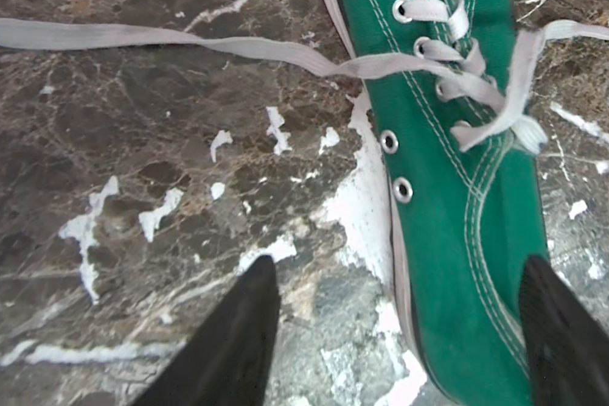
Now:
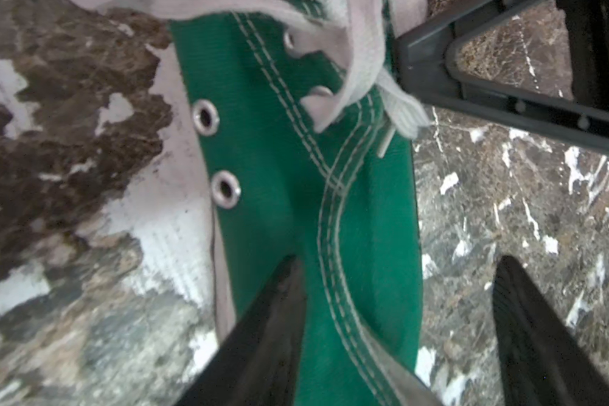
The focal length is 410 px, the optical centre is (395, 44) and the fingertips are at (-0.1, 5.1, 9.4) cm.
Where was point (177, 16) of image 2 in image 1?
[372, 76]
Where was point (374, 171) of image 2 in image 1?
[505, 184]
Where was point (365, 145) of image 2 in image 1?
[495, 162]
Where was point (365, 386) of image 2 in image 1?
[504, 346]
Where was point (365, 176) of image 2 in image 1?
[498, 189]
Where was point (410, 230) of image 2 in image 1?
[537, 237]
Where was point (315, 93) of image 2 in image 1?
[459, 125]
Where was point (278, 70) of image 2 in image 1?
[433, 111]
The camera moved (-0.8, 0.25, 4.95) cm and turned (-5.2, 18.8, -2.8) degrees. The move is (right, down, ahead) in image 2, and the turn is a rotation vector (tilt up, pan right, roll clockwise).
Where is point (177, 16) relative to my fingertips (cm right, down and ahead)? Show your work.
Same point in image 1: (372, 76)
Lens distortion: small
Corrected for the turn = (372, 76) rotated by (5.2, -18.8, 2.8) degrees = (229, 35)
Shift in x = 229 - 177 = 52 px
Pixels from centre = 229 - 395 = -166 px
Depth = (focal length * move right - pixels from centre * move ahead) / shift = (410 * (-0.8) - (-166) * 4.95) / 52 = (-328 - (-821.7)) / 52 = 493.7 / 52 = 9.5 cm
Right of the camera = (x - centre x) * depth / focal length = (177 - 395) * 9.5 / 410 = -5.1 cm
Down from the camera = (y - centre y) * depth / focal length = (16 - 44) * 9.5 / 410 = -0.6 cm
From the fingertips = (right, down, depth) - fingertips = (-5.1, -0.6, 9.5) - (-0.1, 5.1, 9.4) = (-5.0, -5.7, 0.1) cm
If I closed now, would that point be between the fingertips? no
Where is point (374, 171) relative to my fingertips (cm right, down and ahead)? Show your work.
Same point in image 1: (505, 184)
Lens distortion: small, but non-square pixels can throw off triangulation
Estimated depth ≈ 13.0 cm
Right of the camera ≈ -0.7 cm
Down from the camera ≈ 3.7 cm
From the fingertips = (right, down, depth) - fingertips = (-0.7, 3.7, 13.0) - (-0.1, 5.1, 9.4) = (-0.6, -1.4, 3.6) cm
If I closed now, would that point be between the fingertips? no
